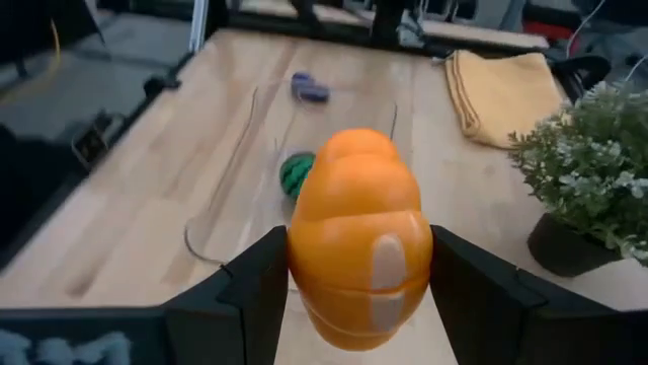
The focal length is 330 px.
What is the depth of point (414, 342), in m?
0.309
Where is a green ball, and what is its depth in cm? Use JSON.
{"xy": [298, 163], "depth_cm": 37.0}
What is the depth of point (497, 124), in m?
0.504
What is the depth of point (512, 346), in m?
0.062
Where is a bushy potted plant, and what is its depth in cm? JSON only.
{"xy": [579, 158], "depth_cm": 26.2}
